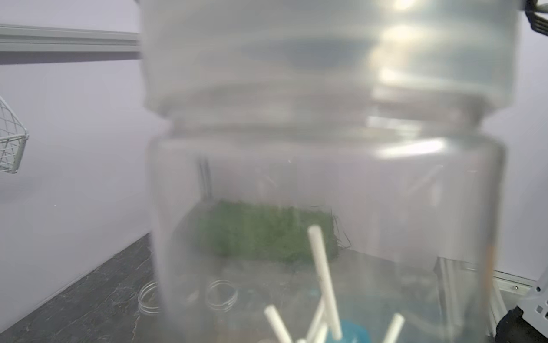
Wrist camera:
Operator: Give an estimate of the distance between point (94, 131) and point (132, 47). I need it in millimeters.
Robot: Approx. 174 mm.
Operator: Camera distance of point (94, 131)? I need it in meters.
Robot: Approx. 0.625 m.
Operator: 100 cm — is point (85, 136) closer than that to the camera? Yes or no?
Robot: Yes.
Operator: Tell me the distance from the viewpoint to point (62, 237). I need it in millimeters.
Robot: Approx. 590 mm.
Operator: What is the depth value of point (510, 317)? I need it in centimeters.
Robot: Approx. 32.7 cm.
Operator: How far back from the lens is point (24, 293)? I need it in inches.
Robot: Approx. 21.4 in.
